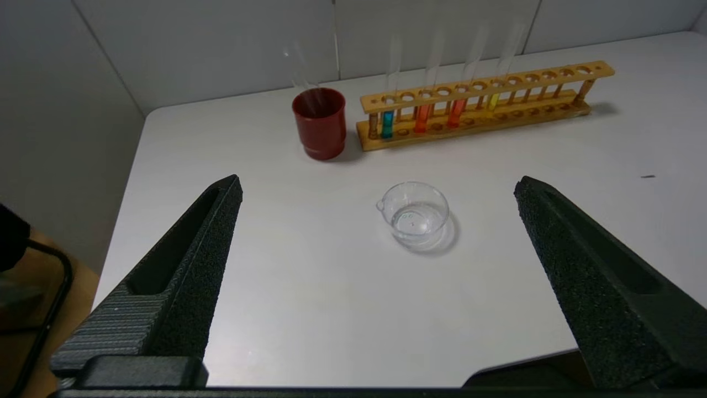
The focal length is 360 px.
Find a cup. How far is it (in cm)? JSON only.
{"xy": [317, 104], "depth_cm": 56.2}
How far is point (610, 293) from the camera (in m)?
0.077
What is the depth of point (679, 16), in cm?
74.0
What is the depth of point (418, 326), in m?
0.400
